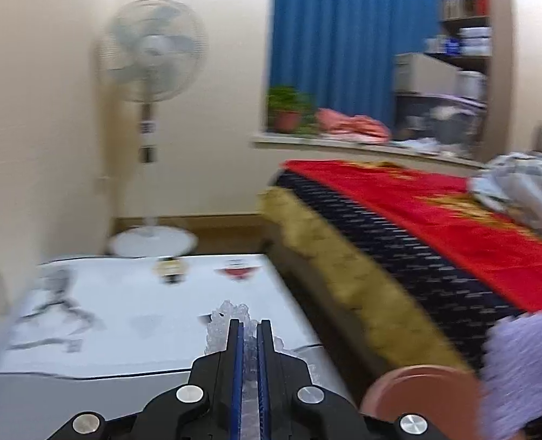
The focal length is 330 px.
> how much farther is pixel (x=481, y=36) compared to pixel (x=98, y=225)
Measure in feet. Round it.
3 ft
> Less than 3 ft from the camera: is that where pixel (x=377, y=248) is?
yes
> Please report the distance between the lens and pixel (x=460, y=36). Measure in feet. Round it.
8 ft
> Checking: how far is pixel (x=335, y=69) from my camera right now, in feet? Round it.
8 ft
